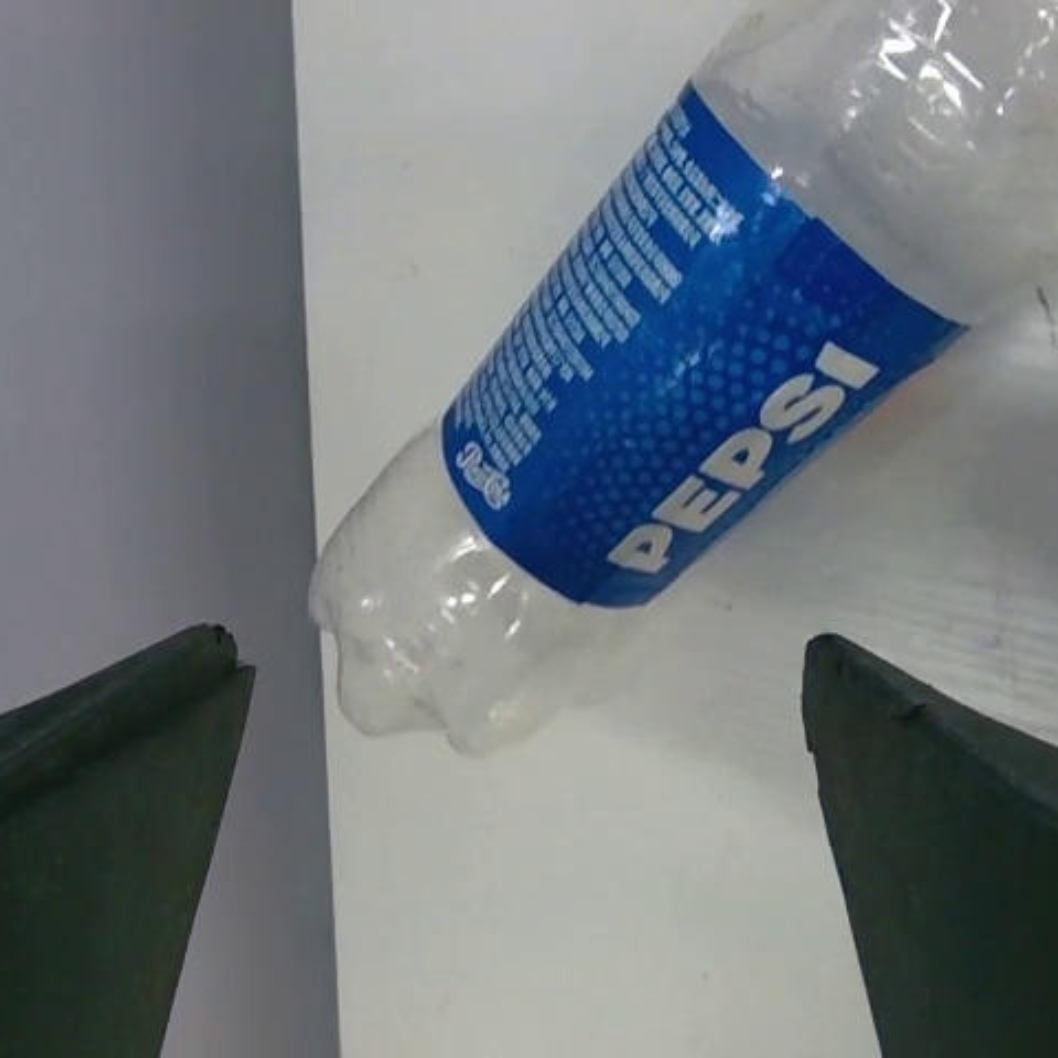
Operator: How far should the jaws open to grab the label at (708, 340)?
Robot: ~0.051 metres
Operator: What's the camera's distance to the bottle at (902, 153)?
Robot: ~0.127 metres
Operator: What distance separates the bottle at (902, 153) from the label at (708, 340)?
Robot: ~0.035 metres
